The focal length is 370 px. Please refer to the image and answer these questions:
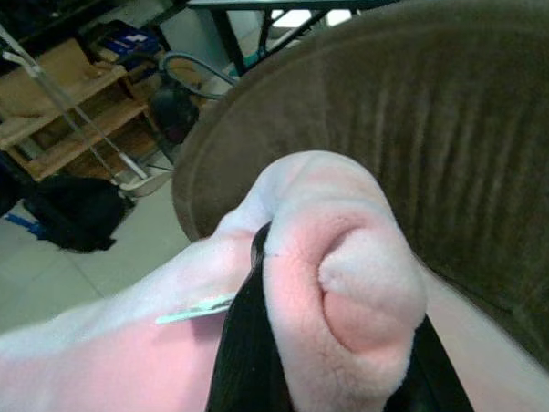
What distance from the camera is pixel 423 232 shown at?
0.558 meters

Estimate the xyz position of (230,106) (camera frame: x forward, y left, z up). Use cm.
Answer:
(62.7, 7.5, 16.8)

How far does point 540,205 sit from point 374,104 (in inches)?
9.75

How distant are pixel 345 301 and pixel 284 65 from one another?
602mm

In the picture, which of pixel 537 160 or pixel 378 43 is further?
pixel 378 43

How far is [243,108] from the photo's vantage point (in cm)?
61.5

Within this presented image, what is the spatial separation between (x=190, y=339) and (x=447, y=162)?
0.470 metres

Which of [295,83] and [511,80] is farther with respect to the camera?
[295,83]

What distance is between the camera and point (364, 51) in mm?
539

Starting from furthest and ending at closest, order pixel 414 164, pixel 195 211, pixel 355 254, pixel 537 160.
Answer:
pixel 195 211 → pixel 414 164 → pixel 537 160 → pixel 355 254

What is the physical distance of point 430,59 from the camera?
0.480 meters

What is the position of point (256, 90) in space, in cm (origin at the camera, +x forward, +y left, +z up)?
(61.3, 2.9, 19.0)

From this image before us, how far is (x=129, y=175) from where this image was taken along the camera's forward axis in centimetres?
167.1

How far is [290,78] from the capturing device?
0.595 m

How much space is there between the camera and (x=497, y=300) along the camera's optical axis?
1.703 feet

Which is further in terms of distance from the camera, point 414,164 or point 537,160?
point 414,164

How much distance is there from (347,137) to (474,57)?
19.9cm

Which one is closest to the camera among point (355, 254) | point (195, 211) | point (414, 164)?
point (355, 254)

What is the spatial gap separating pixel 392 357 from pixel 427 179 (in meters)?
0.504

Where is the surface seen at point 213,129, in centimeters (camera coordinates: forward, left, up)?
(62.8, 10.2, 12.8)

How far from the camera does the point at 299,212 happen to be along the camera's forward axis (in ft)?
0.210

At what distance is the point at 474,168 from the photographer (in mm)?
463

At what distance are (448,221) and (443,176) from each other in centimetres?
6.7
